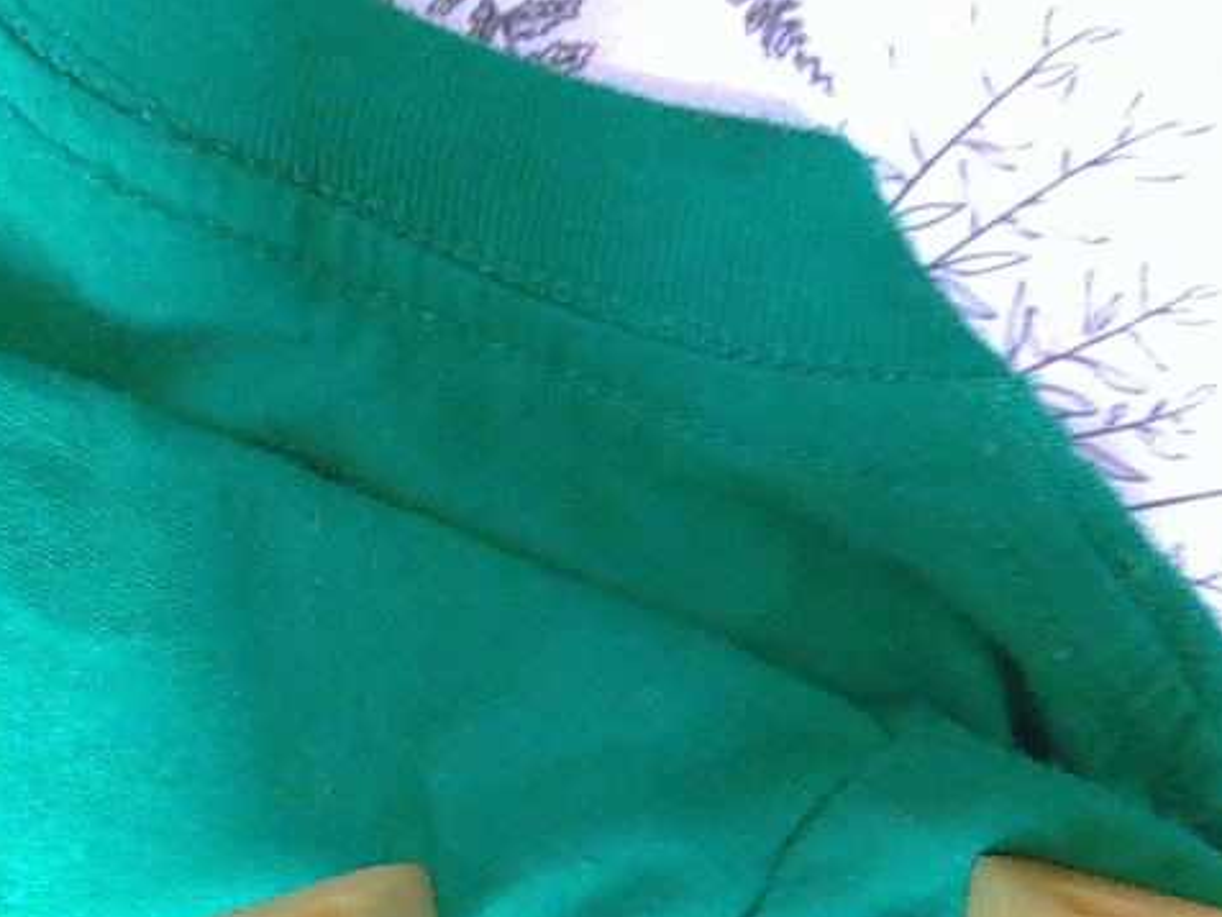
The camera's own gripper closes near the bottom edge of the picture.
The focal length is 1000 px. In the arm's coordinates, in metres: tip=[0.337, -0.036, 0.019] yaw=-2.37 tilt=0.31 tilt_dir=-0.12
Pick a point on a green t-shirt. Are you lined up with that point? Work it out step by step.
Green t-shirt: pixel (423, 449)
Going straight down, the gripper lands at: (713, 879)
Gap right in the image ≈ -0.027 m
Gap up in the image ≈ 0.042 m
Image right, in the arm's axes = (cos(yaw), sin(yaw)) = (cos(-2.37), sin(-2.37)) = (-0.717, -0.697)
Image up, in the arm's axes = (-sin(yaw), cos(yaw)) = (0.697, -0.717)
Move = gap right × image right + gap up × image up = -0.027 × (-0.717, -0.697) + 0.042 × (0.697, -0.717) = (0.049, -0.011) m
New position = tip + move = (0.337, -0.036) + (0.049, -0.011) = (0.386, -0.047) m
Distance to move = √(0.049² + (-0.011)²) = 0.050 m
Lined up (within 0.02 m)? 0.050 ≥ 0.02, so no
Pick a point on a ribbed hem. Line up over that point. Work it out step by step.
Ribbed hem: pixel (534, 175)
Going straight down, the gripper lands at: (713, 879)
Gap right in the image ≈ -0.015 m
Gap up in the image ≈ 0.066 m
Image right, in the arm's axes = (cos(yaw), sin(yaw)) = (cos(-2.37), sin(-2.37)) = (-0.717, -0.697)
Image up, in the arm's axes = (-sin(yaw), cos(yaw)) = (0.697, -0.717)
Move = gap right × image right + gap up × image up = -0.015 × (-0.717, -0.697) + 0.066 × (0.697, -0.717) = (0.057, -0.037) m
New position = tip + move = (0.337, -0.036) + (0.057, -0.037) = (0.394, -0.073) m
Distance to move = √(0.057² + (-0.037)²) = 0.068 m
Lined up already (within 0.02 m)? 0.068 ≥ 0.02, so no
